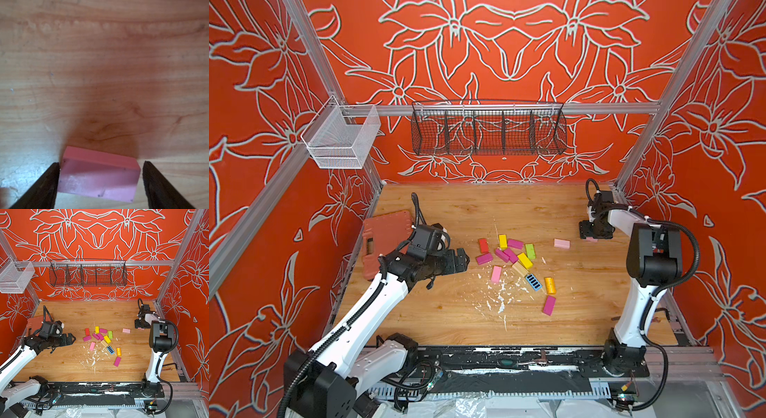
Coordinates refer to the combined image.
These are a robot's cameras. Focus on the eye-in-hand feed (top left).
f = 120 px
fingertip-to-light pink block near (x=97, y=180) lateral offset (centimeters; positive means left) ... +0.4
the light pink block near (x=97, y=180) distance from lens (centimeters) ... 8.7
